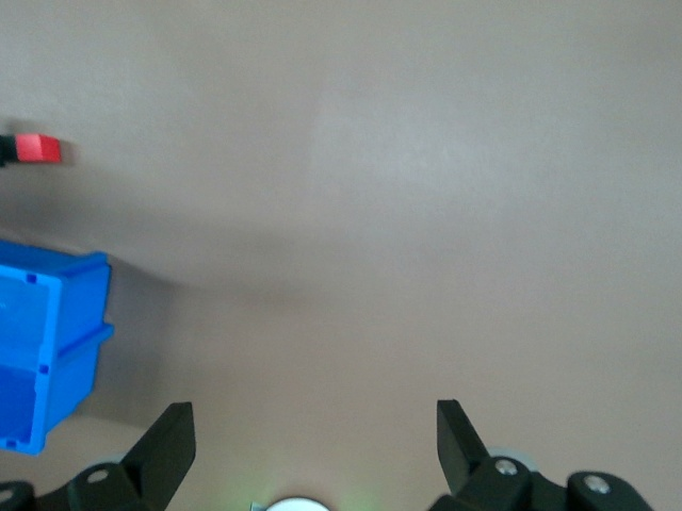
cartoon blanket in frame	No.
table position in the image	(314, 437)
